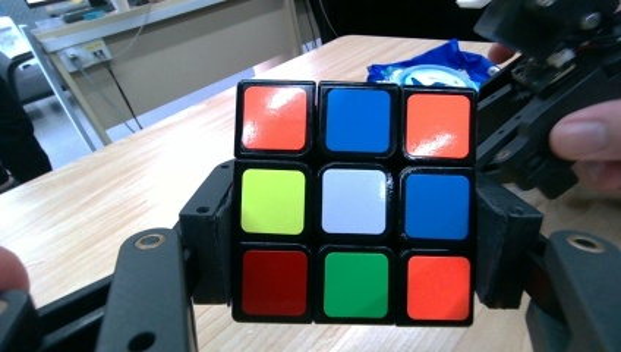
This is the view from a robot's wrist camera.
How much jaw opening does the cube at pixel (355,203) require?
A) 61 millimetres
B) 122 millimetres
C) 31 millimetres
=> A) 61 millimetres
